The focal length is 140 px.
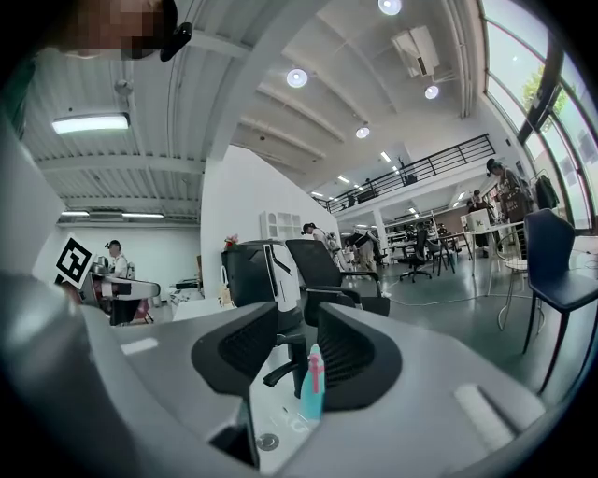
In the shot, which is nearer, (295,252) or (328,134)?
(295,252)

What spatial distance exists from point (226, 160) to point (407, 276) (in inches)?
177.29

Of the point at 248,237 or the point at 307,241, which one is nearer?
the point at 307,241

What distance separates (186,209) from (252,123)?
12.095 ft

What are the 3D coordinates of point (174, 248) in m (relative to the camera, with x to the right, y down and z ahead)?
(-3.869, 0.470, 3.612)

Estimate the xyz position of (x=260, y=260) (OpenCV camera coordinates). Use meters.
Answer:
(-0.378, 0.276, 1.401)

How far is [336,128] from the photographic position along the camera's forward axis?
5112 mm

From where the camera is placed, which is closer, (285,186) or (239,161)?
(239,161)

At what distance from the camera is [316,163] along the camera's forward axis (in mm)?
7171

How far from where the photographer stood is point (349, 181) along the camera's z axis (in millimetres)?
7399

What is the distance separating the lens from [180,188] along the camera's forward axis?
8.221 feet

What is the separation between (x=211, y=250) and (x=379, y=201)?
5.43 meters

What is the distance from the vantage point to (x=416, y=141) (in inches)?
145.96

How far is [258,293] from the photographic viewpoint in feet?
4.28

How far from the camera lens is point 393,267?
3807 mm

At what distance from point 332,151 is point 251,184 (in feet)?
17.45

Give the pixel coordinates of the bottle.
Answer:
(311, 385)

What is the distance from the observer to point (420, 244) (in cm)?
216.1
